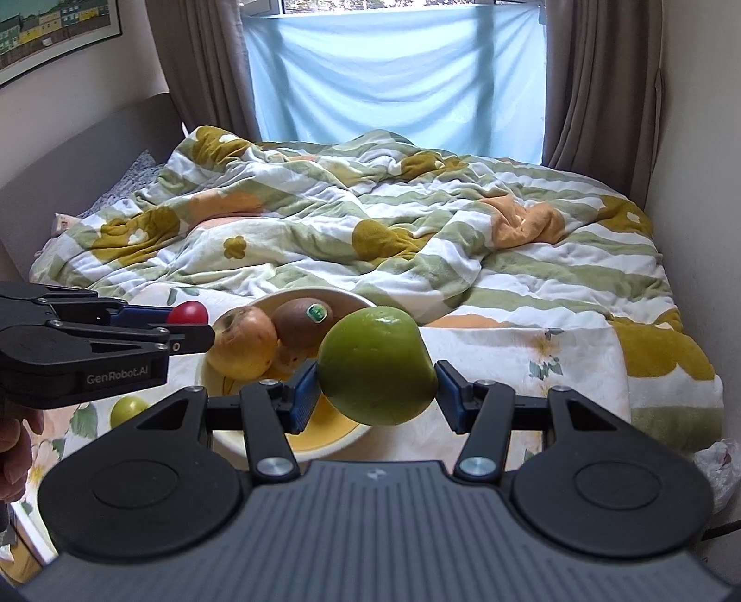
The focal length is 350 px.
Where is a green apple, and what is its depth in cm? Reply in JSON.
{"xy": [374, 366], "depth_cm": 11.4}
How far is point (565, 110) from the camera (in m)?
1.00
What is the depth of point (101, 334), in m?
0.11
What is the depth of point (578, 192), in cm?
89.0
